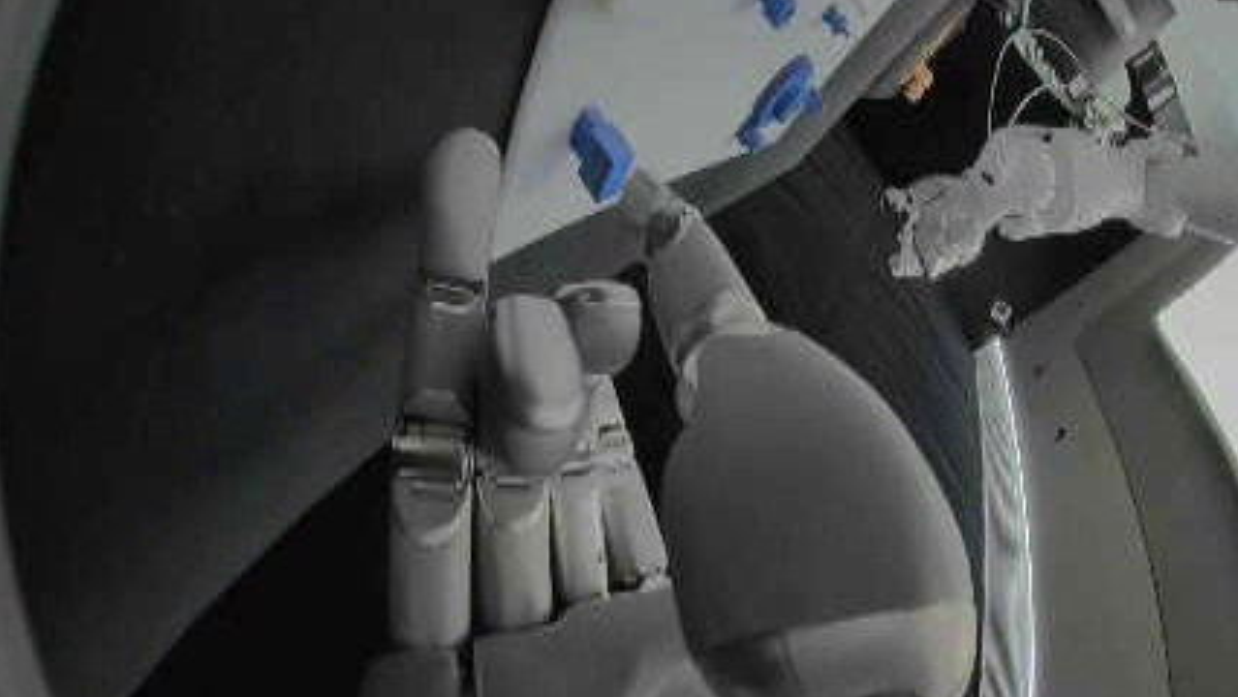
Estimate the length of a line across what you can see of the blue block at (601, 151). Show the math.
Physical size ≈ 2.1 cm
Edge pixels: (578, 171), (621, 136)
Apparent size = √((621 - 578)² + (171 - 136)²) = 55 px
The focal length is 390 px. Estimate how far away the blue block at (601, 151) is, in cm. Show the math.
Depth = focal length · physical size / apparent size = 390 · 2.1 / 55 = 14.9 cm
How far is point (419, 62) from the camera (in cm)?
8.2
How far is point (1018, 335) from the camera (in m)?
2.30
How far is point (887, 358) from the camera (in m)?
1.54
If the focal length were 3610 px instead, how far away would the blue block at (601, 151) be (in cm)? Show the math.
Depth = focal length · physical size / apparent size = 3610 · 2.1 / 55 = 137.8 cm
